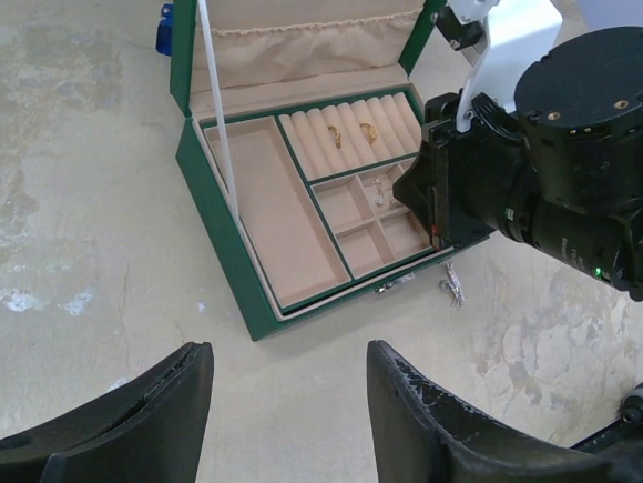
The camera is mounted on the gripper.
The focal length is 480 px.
Question: The green jewelry box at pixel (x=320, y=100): how far in front of the fingers, along the direction the hand points?
a) 61.1 cm b) 30.0 cm c) 124.1 cm d) 252.4 cm
Answer: b

Question: How far must the arm move sideways so the gripper is aligned with the green jewelry box, in centimetres?
Answer: Right 1.5 cm

